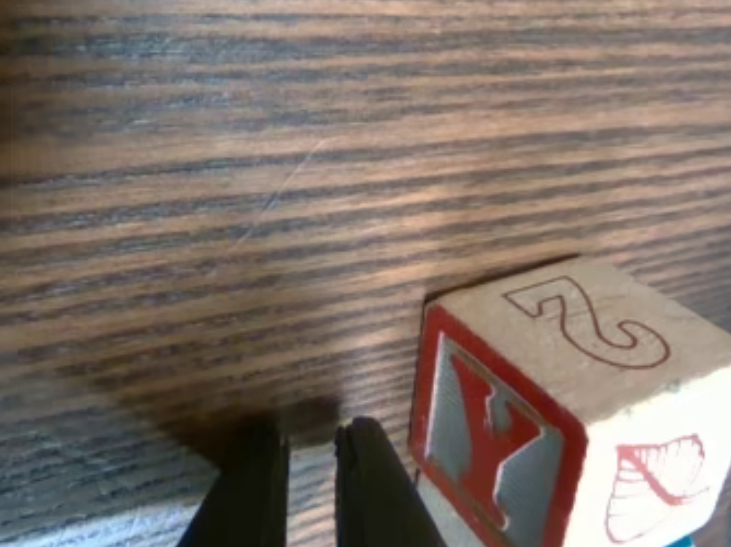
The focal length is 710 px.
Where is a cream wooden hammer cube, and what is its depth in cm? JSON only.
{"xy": [587, 388], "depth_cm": 8.1}
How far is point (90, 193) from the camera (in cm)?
7.1
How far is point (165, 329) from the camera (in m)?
0.08
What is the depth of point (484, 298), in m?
0.10
